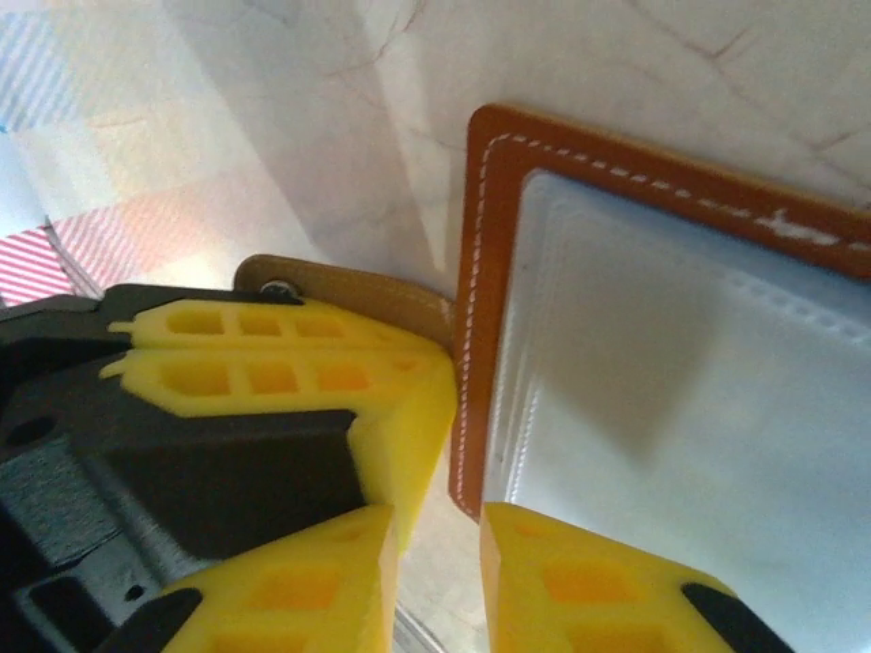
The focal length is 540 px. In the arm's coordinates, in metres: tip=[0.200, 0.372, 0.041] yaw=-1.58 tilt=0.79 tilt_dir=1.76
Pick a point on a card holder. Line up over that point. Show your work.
Card holder: pixel (653, 395)
Going straight down, the gripper lands at: (514, 461)
Error right in the image ≈ 0.022 m
Error up in the image ≈ 0.032 m
Image right, in the arm's axes = (cos(yaw), sin(yaw)) = (cos(-1.58), sin(-1.58)) = (-0.009, -1.000)
Image up, in the arm's axes = (-sin(yaw), cos(yaw)) = (1.000, -0.009)
Move = error right × image right + error up × image up = 0.022 × (-0.009, -1.000) + 0.032 × (1.000, -0.009) = (0.032, -0.022) m
Goal = tip + move = (0.200, 0.372) + (0.032, -0.022) = (0.232, 0.350) m
Distance to move = √(0.032² + (-0.022)²) = 0.039 m
Already lined up (within 0.02 m)? 0.039 ≥ 0.02, so no
